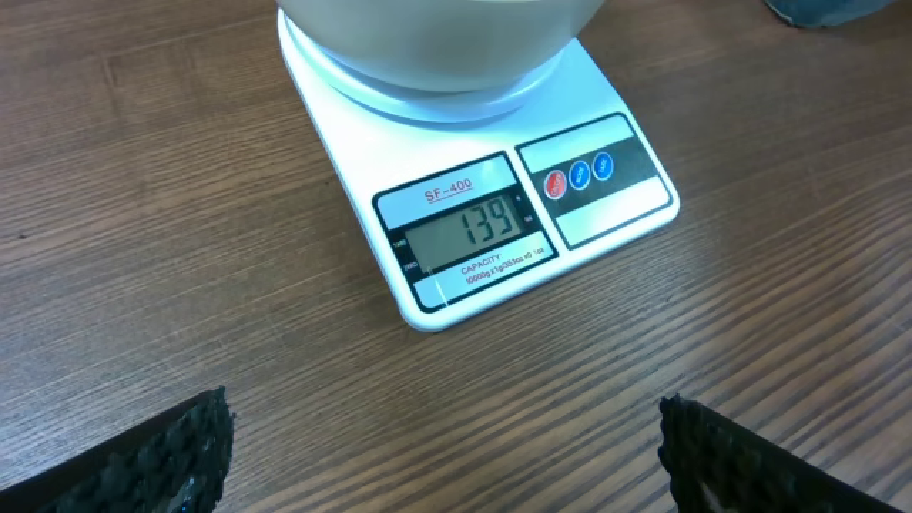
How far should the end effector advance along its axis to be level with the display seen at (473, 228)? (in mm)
Looks like 115 millimeters.
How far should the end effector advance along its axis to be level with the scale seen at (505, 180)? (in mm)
Looks like 135 millimeters.
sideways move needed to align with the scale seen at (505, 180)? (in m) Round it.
Around 0.02 meters right.
